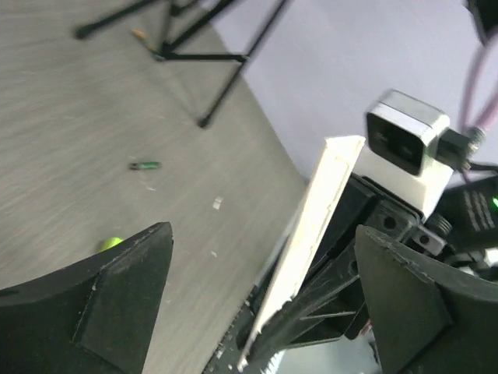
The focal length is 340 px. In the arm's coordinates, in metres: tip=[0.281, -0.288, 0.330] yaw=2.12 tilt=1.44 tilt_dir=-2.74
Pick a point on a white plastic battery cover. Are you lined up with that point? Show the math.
White plastic battery cover: pixel (340, 153)
Where the gripper would land if lowered vertically: (26, 307)
Gap right in the picture: about 0.010 m
Gap up in the picture: about 0.028 m
Picture right, in the arm's axes = (cos(yaw), sin(yaw)) = (cos(2.12), sin(2.12)) = (-0.522, 0.853)
Picture up, in the arm's axes = (-sin(yaw), cos(yaw)) = (-0.853, -0.522)
Move = gap right * picture right + gap up * picture up = 0.010 * (-0.522, 0.853) + 0.028 * (-0.853, -0.522) = (-0.029, -0.006) m
Goal = tip + move = (0.281, -0.288) + (-0.029, -0.006) = (0.252, -0.294) m
Length of the move = sqrt((-0.029)^2 + (-0.006)^2) = 0.030 m
Lined up (within 0.02 m)? 0.030 >= 0.02, so no
